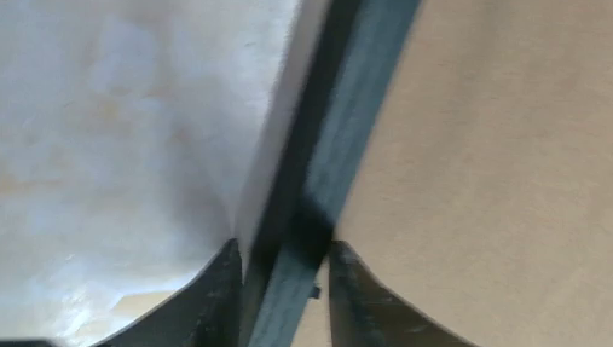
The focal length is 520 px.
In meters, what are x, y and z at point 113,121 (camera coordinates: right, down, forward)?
(-0.044, -0.012, 0.118)

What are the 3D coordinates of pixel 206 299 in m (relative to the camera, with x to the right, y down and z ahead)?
(-0.019, 0.024, 0.098)

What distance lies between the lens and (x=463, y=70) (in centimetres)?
13.9

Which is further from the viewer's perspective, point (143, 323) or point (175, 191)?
point (175, 191)

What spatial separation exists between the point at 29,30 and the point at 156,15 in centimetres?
2.5

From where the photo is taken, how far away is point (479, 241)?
177 mm

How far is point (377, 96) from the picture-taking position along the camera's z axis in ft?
0.423

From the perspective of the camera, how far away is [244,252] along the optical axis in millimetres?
149

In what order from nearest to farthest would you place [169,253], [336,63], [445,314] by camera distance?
[336,63] → [169,253] → [445,314]

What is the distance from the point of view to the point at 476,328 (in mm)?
203

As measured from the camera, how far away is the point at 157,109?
12.1cm

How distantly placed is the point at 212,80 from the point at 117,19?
2.5cm

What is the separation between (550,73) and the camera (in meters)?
0.152

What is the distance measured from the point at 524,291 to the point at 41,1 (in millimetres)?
187

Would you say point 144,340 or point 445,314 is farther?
point 445,314

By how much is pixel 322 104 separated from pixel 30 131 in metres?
0.066

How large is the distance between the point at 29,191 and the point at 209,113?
0.046 metres

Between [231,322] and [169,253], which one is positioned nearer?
[231,322]

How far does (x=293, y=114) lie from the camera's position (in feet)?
0.434

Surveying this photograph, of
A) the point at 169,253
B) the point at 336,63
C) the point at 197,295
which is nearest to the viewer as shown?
the point at 197,295

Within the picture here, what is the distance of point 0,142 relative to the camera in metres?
0.111

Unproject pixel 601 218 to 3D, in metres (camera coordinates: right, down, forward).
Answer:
(0.110, 0.017, 0.197)
